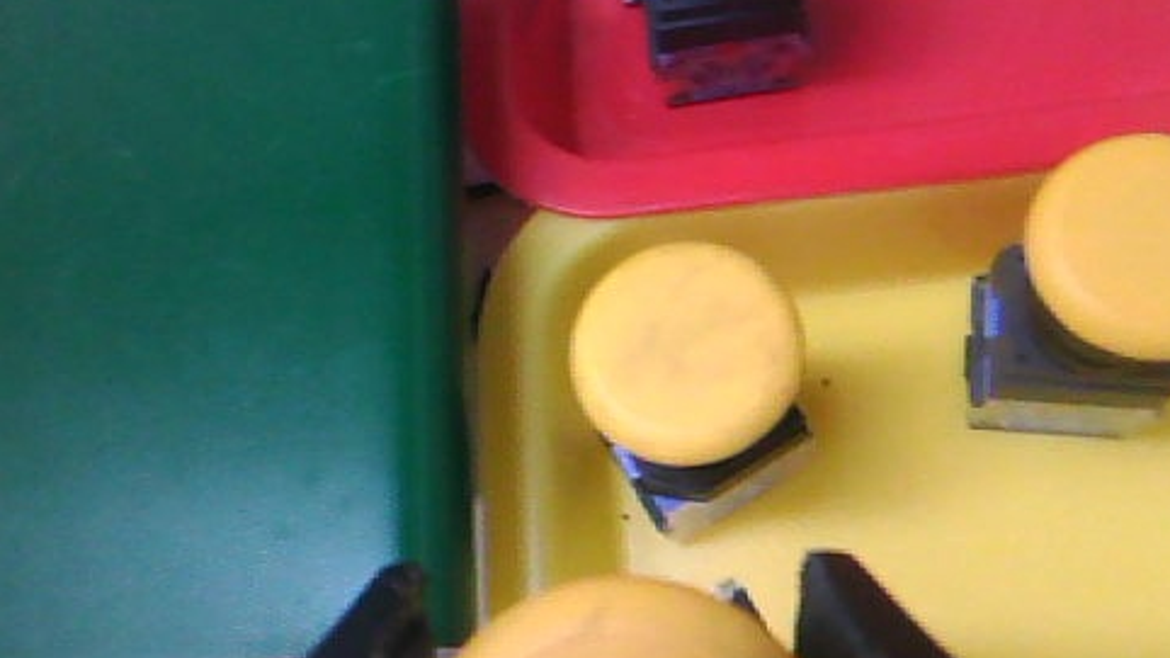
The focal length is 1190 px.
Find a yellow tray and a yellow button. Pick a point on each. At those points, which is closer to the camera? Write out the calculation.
Yellow tray: at (1168, 596), depth ≈ 24.4 cm
Yellow button: at (1154, 256), depth ≈ 18.9 cm
Compare the depths: 18.9 < 24.4
Answer: yellow button
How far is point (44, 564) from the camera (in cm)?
20.0
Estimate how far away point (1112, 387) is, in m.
0.22
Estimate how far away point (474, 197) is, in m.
0.29
